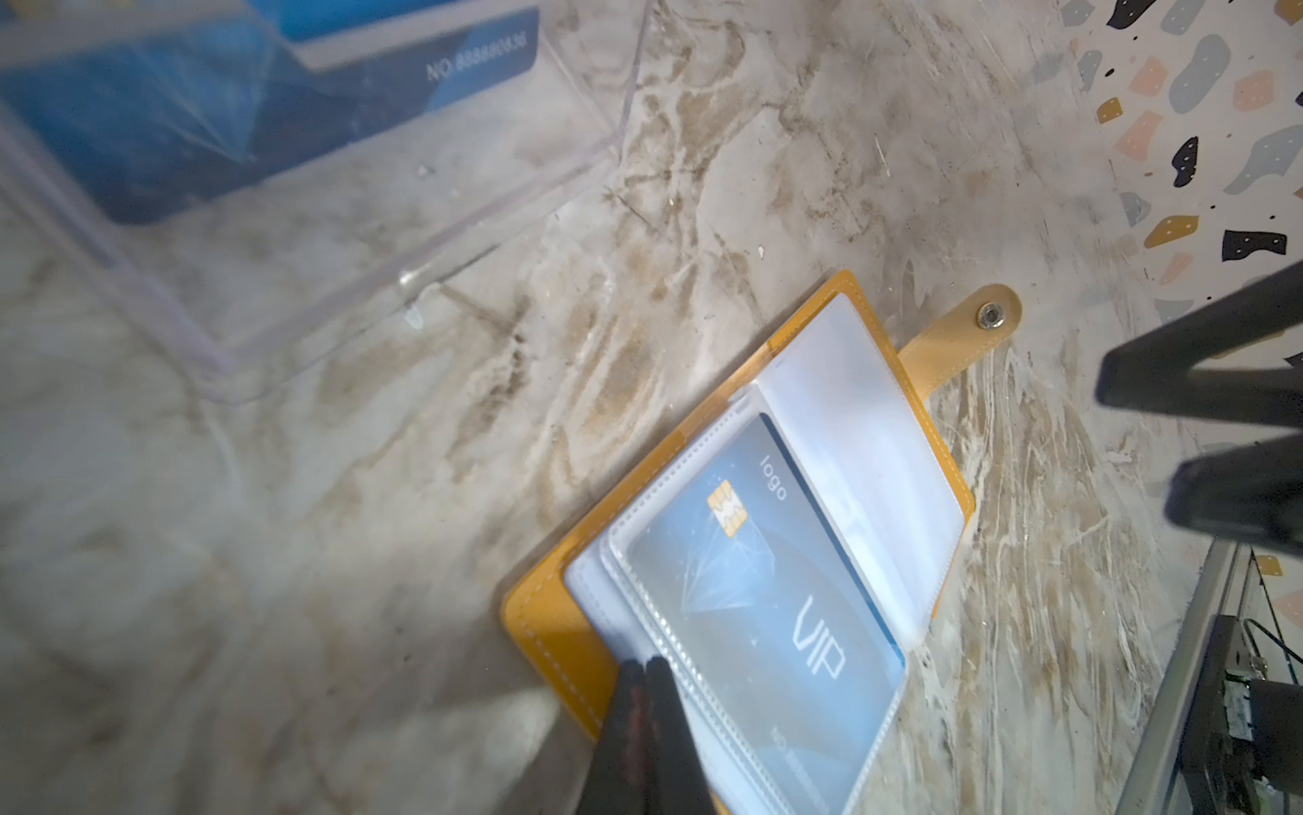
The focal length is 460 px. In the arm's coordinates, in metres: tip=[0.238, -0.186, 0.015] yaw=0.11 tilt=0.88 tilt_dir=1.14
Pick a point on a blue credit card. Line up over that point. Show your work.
Blue credit card: pixel (740, 564)
Where the gripper would land: (619, 686)
Offset right in the image: about 0.027 m
Offset up in the image: about 0.023 m
Image right, in the arm's axes = (cos(yaw), sin(yaw)) = (cos(0.11), sin(0.11)) = (0.994, 0.110)
Image up, in the arm's axes = (-sin(yaw), cos(yaw)) = (-0.110, 0.994)
Move = offset right * image right + offset up * image up = 0.027 * (0.994, 0.110) + 0.023 * (-0.110, 0.994) = (0.024, 0.026) m
Target = tip + move = (0.238, -0.186) + (0.024, 0.026) = (0.262, -0.160) m
Length of the move = sqrt(0.024^2 + 0.026^2) = 0.035 m
Already lined up (within 0.02 m)? 0.035 >= 0.02, so no
